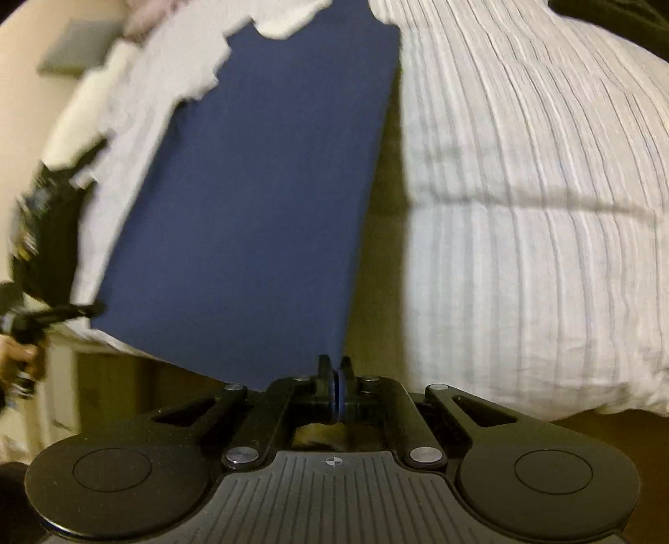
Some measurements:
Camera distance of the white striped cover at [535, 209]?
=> roughly 0.272m
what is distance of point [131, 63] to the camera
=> roughly 1.028m
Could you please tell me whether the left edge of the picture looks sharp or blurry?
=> It looks blurry.
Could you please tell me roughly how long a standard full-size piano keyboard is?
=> A standard 88-key piano keyboard is about 1.2 metres long.
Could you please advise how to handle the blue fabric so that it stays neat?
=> Grip it by the edges and smooth it gently.
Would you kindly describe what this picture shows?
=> A black gripper holds the edge of a dark blue cloth or garment over a bed with white striped bedding, while another gripper device is partly visible at the left.
